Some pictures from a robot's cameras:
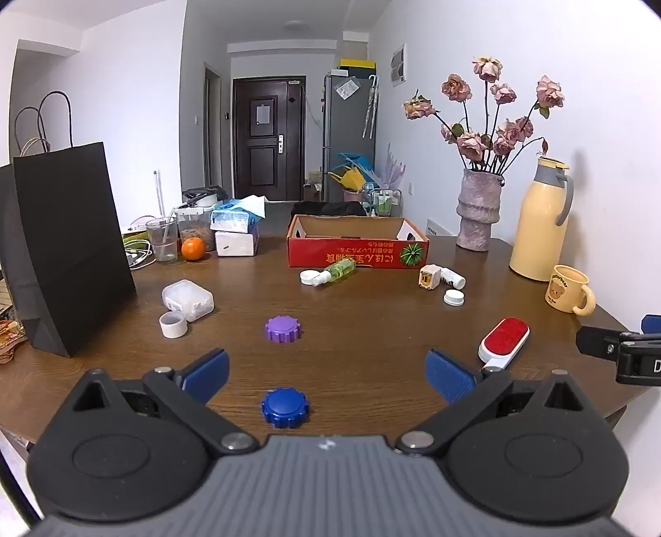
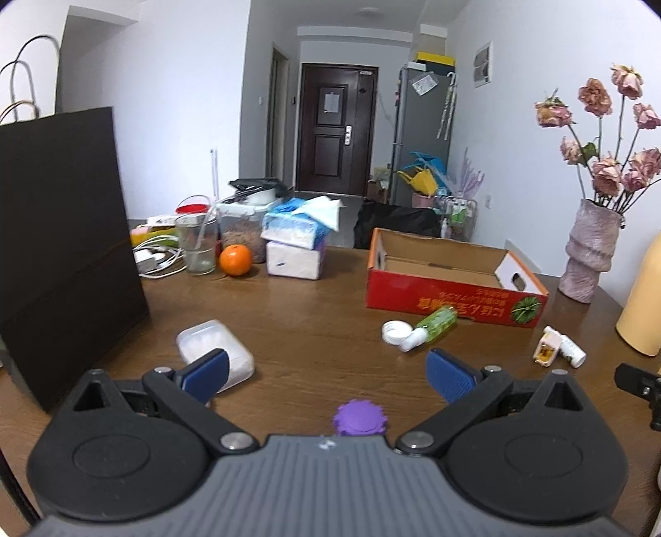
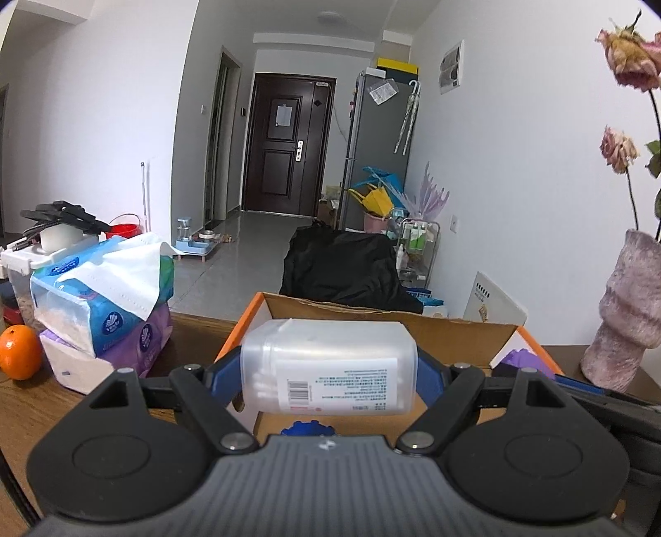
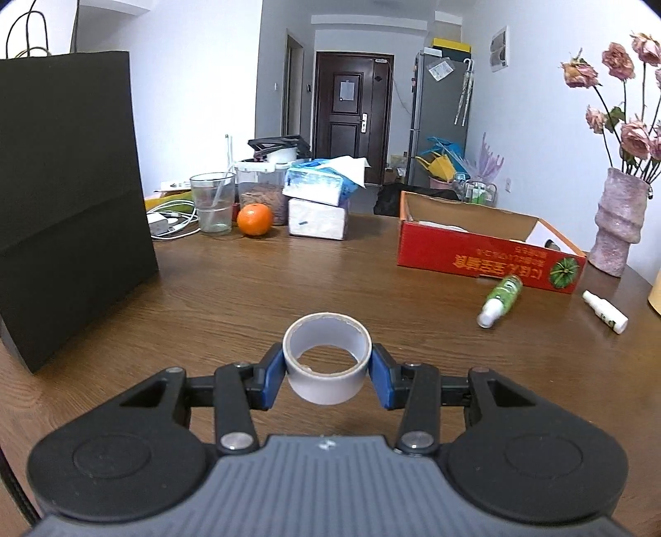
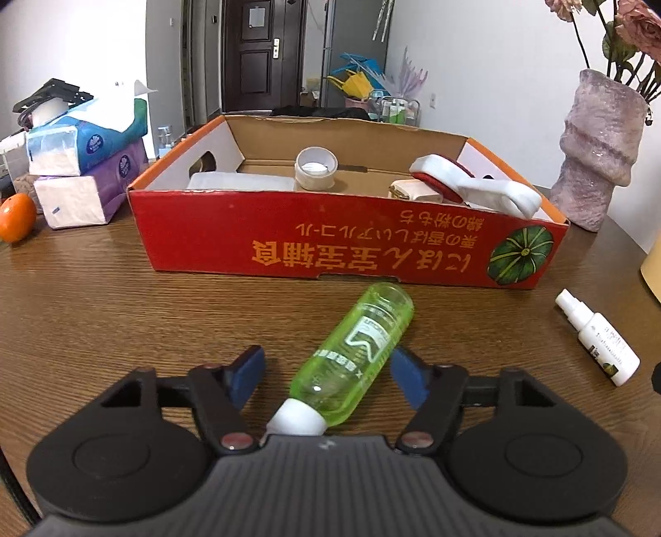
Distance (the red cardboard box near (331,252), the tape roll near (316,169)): 17.8 centimeters.
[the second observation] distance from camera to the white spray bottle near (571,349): 38.3 centimeters.
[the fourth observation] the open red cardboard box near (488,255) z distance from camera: 42.7 centimeters.
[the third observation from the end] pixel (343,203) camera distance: 287.8 centimeters.
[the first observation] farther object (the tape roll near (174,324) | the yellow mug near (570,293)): The yellow mug.
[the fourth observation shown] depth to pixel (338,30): 368.0 centimeters.
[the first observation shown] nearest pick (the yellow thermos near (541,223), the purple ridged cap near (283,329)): The purple ridged cap.
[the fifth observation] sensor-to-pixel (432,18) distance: 130.6 centimeters.
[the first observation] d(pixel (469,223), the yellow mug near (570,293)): 41.0 centimeters.
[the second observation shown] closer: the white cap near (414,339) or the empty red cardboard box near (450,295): The white cap.
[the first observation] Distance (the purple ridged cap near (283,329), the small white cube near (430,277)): 33.1 centimeters.
